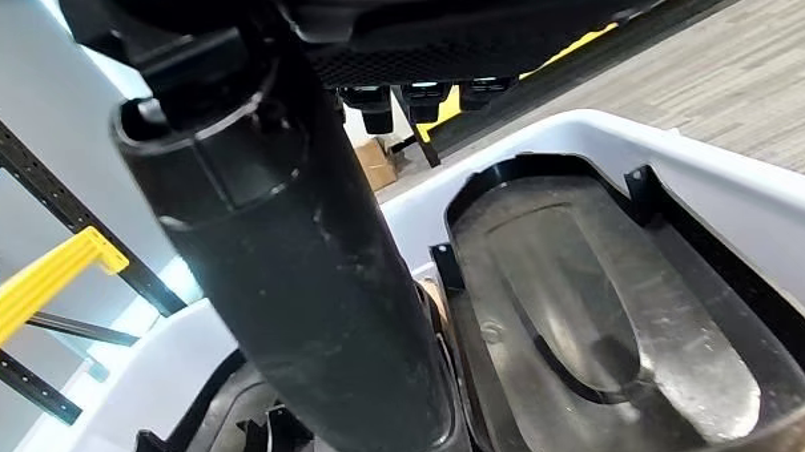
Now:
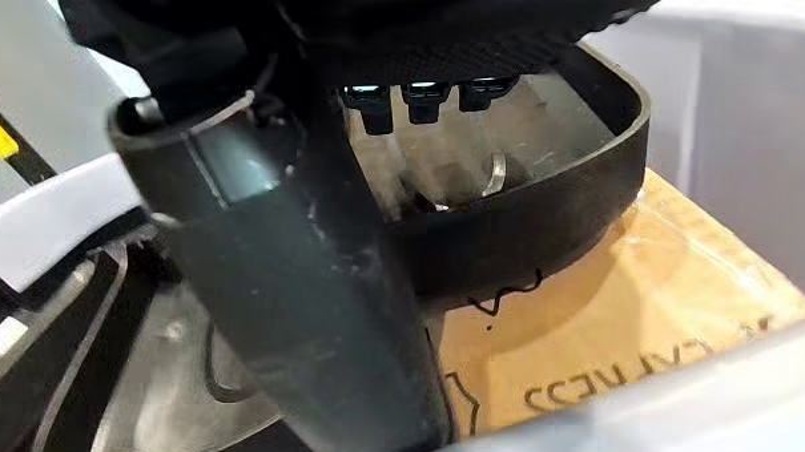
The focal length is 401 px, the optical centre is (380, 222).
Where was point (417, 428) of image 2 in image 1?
on the gripper
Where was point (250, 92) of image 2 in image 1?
on the gripper
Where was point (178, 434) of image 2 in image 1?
out of view
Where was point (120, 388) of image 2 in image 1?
out of view
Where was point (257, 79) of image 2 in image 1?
on the gripper
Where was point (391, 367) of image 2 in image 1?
on the gripper
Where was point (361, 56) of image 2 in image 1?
on the gripper
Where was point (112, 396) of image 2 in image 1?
out of view
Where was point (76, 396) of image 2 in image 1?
out of view
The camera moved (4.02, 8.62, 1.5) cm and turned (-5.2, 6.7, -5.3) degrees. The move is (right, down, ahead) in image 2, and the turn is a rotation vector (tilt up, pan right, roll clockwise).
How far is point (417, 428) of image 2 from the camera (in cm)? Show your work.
Same point in image 1: it moves with the camera, so can't triangulate
Depth ≈ 8.6 cm
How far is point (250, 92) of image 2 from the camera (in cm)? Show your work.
Same point in image 1: it moves with the camera, so can't triangulate
Depth ≈ 5.5 cm
